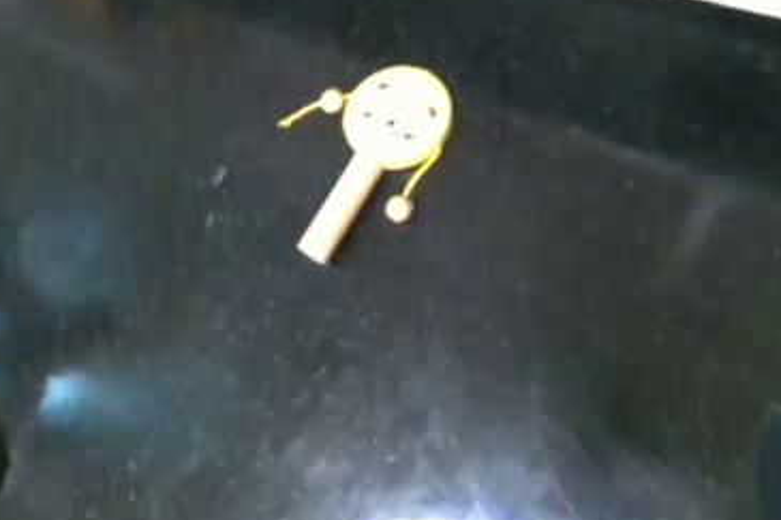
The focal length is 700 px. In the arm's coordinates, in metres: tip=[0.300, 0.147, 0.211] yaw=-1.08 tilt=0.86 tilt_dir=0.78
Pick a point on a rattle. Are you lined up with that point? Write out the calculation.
Rattle: at (381, 144)
Spot straight below the gripper: (497, 421)
Gap right in the picture ~ -0.046 m
Gap up in the picture ~ 0.120 m
Picture right, in the arm's axes = (cos(yaw), sin(yaw)) = (cos(-1.08), sin(-1.08)) = (0.471, -0.882)
Picture up, in the arm's axes = (-sin(yaw), cos(yaw)) = (0.882, 0.471)
Move = gap right * picture right + gap up * picture up = -0.046 * (0.471, -0.882) + 0.120 * (0.882, 0.471) = (0.084, 0.097) m
New position = tip + move = (0.300, 0.147) + (0.084, 0.097) = (0.384, 0.244) m
Distance to move = sqrt(0.084**2 + 0.097**2) = 0.128 m
Lined up (within 0.02 m)? 0.128 >= 0.02, so no
